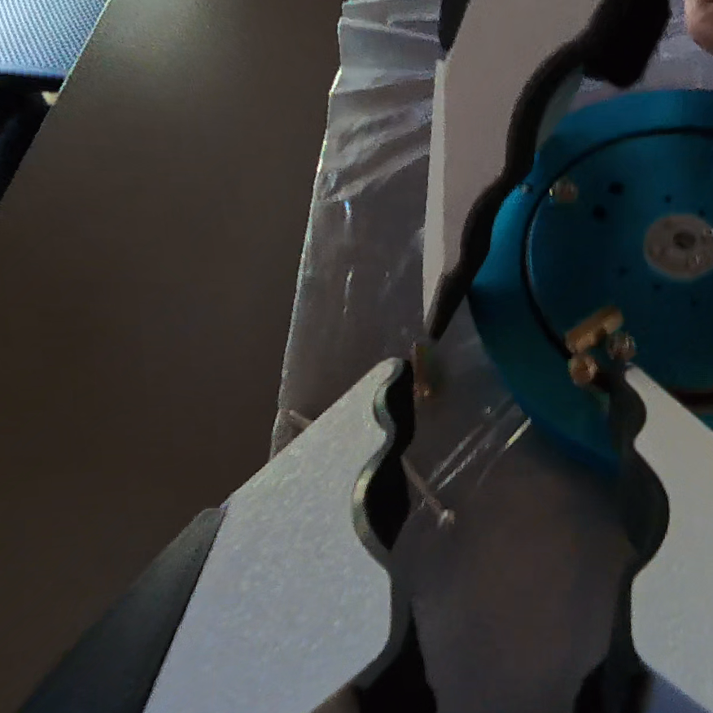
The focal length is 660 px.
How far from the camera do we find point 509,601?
0.156 meters

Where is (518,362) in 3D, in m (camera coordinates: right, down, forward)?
(0.042, 0.002, 0.161)

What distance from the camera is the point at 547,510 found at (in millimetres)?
164

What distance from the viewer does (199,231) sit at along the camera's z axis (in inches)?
9.47

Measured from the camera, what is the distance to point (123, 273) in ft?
0.786

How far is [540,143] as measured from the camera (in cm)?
18.6

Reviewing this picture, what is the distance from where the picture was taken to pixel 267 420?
0.656 feet

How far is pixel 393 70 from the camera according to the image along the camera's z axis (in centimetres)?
25.6

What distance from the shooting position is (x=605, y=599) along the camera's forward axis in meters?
0.149

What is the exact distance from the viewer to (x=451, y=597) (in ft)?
0.527
